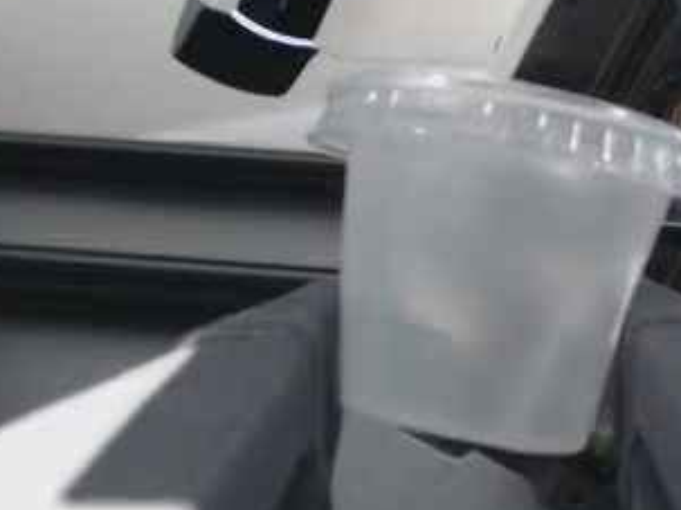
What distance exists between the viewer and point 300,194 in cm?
79.0

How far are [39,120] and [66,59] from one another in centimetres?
4.4

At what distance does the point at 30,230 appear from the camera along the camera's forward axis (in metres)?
0.74

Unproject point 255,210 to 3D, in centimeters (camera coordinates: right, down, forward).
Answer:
(-4.5, -2.4, 76.7)

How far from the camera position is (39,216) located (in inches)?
30.01

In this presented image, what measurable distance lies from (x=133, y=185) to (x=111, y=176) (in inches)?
0.64

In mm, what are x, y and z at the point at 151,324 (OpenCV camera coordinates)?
(-80, 30, 625)

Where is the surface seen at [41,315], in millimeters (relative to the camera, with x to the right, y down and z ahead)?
(-128, 26, 637)

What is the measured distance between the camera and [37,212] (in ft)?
2.53

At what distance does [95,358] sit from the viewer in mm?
593

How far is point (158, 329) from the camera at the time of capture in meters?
0.62

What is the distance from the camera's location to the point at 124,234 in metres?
0.74

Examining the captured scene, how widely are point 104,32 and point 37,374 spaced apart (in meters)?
0.35

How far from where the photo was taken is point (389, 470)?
0.52 meters

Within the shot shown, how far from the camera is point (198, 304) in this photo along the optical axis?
63.7 centimetres
